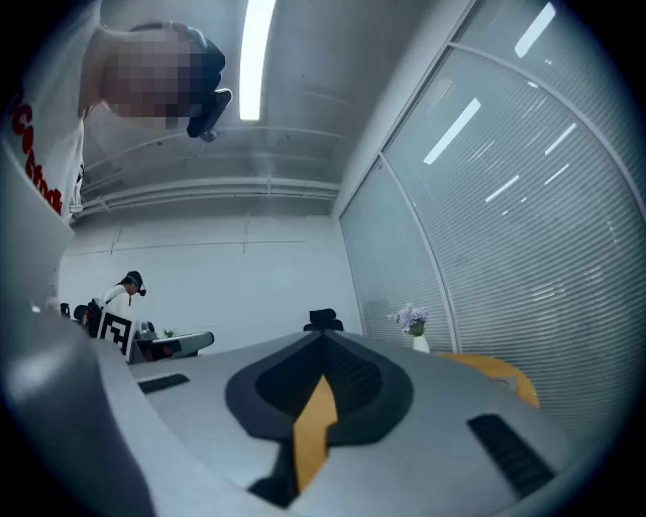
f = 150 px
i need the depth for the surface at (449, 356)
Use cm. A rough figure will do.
61 centimetres, roughly.
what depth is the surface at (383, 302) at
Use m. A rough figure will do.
Around 1.35 metres.
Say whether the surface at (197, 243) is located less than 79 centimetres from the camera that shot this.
nope
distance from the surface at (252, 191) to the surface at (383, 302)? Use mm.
Somewhere around 2041 millimetres.
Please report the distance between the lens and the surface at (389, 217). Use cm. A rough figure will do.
Roughly 123 centimetres.
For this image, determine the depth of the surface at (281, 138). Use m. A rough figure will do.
The depth is 2.04 metres.
